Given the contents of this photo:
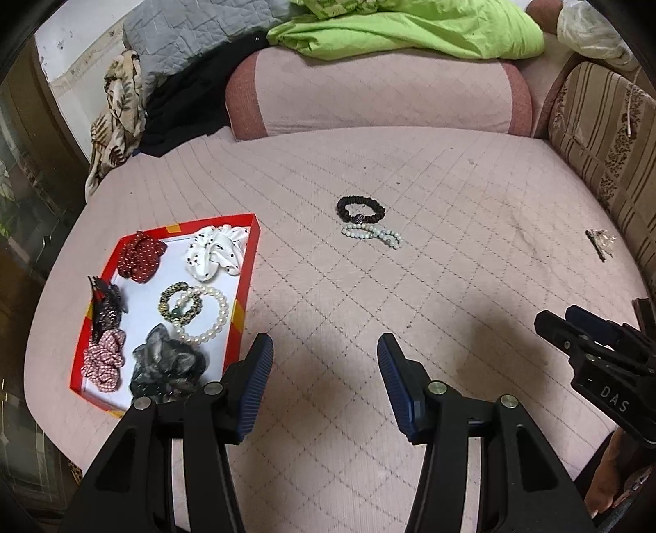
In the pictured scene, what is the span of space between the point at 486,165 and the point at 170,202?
59.4 centimetres

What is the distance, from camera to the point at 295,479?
0.162m

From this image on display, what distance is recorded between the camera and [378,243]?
0.296m

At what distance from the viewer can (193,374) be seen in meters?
0.197

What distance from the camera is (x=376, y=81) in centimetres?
42.1

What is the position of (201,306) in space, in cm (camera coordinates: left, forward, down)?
(14.1, 26.0, 3.6)

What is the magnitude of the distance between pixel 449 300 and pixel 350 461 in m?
0.186

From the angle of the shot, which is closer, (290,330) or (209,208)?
(290,330)

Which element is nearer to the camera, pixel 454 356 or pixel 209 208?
pixel 454 356

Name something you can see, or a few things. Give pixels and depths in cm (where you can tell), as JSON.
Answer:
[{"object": "pale bead bracelet", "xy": [376, 232]}, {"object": "pearl bracelet", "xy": [213, 311]}, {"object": "pink cushion", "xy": [377, 90], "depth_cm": 43.4}, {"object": "green cloth", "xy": [410, 29]}, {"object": "dark hair clip", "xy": [104, 306]}, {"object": "red tray", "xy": [245, 287], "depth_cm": 26.6}]

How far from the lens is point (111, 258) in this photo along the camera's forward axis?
30.0 centimetres

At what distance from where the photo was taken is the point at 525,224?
0.925 feet

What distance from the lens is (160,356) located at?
0.181 m

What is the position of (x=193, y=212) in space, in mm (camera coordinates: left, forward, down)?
(223, 372, -104)

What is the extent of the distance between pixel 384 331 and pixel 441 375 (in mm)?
70

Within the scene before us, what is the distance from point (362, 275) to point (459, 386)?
154 mm

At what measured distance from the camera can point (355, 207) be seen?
1.091 feet

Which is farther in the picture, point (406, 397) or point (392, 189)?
point (392, 189)
